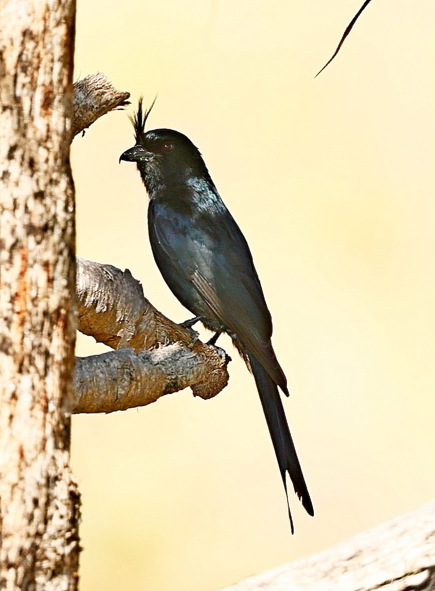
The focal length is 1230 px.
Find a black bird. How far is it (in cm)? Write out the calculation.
Location: (211, 271)
Opposite edges: (140, 102), (311, 513)
Span in the image = √((311 - 140)² + (513 - 102)²) = 445 px
Physical span ≈ 26.0 cm
Distance from the camera = focal length · physical span / span in the image = 1230 · 26.0 / 445 = 71.9 cm
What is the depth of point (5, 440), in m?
0.412
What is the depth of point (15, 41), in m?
0.414
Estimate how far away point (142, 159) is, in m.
0.754
